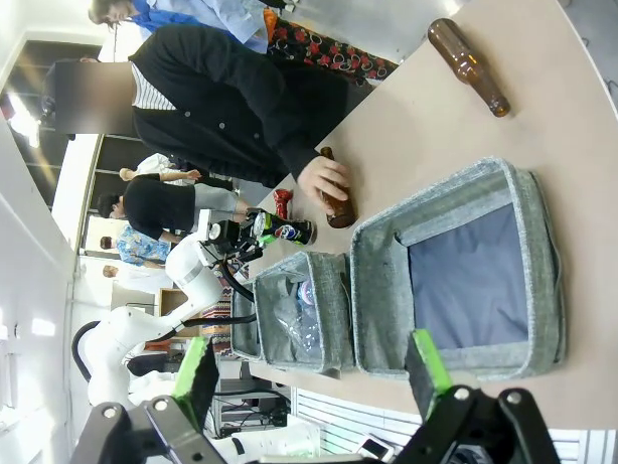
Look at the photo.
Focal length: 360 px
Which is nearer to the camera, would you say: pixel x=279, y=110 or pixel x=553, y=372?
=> pixel x=553, y=372
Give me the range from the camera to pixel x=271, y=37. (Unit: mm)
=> ~1365 mm
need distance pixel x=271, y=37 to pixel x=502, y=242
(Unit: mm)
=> ~1337 mm
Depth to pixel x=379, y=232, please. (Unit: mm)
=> ~541 mm
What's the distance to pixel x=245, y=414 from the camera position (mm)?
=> ~2526 mm
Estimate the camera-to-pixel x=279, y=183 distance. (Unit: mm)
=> ~1156 mm
